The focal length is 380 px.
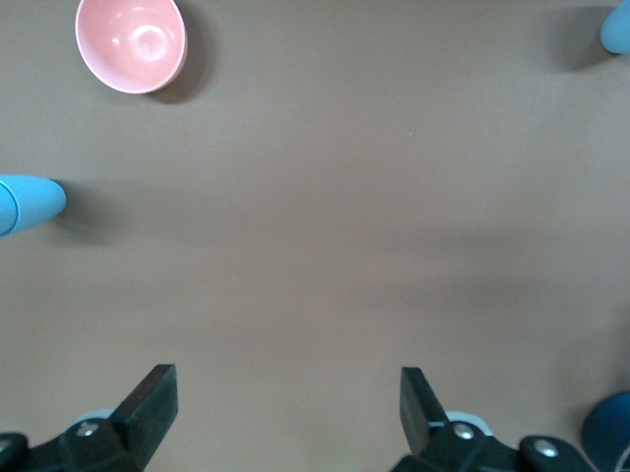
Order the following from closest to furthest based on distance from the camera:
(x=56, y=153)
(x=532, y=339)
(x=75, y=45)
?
(x=75, y=45)
(x=56, y=153)
(x=532, y=339)

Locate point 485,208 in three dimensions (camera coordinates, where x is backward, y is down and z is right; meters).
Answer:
(-0.552, -0.042, 0.245)

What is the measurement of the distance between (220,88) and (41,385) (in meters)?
0.578

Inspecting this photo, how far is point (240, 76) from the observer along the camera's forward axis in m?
0.520

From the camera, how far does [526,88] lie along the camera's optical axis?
51.4 cm

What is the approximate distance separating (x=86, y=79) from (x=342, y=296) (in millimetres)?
481

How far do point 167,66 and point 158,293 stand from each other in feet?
1.093

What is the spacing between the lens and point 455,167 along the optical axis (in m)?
0.540

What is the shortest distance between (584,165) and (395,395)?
1.479 feet

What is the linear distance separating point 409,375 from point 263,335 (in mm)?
494

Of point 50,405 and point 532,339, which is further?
point 50,405

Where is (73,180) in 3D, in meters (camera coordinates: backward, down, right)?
(-0.559, -0.085, -0.361)

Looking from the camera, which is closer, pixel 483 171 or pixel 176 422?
pixel 483 171

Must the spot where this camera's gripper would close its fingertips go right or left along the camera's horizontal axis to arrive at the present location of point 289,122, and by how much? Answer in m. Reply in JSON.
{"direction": "left", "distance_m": 0.028}

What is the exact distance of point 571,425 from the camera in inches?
24.84

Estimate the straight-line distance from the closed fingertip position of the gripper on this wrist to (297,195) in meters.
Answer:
0.410

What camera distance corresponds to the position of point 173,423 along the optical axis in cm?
65.0

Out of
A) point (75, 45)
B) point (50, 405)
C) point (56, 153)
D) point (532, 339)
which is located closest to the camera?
point (75, 45)

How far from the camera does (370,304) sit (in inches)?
23.25

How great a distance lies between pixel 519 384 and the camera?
0.616m

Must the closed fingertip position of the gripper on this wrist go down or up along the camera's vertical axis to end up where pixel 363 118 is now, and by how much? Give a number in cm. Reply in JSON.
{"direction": "up", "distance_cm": 22.5}

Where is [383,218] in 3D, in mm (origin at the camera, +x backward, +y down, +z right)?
(-560, -28, 97)

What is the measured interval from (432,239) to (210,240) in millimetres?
332

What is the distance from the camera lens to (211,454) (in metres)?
0.663

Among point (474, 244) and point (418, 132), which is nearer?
point (418, 132)

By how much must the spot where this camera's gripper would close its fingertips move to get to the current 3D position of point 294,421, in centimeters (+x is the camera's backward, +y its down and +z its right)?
(-47.9, 25.2, -2.8)

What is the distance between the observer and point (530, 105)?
20.43 inches
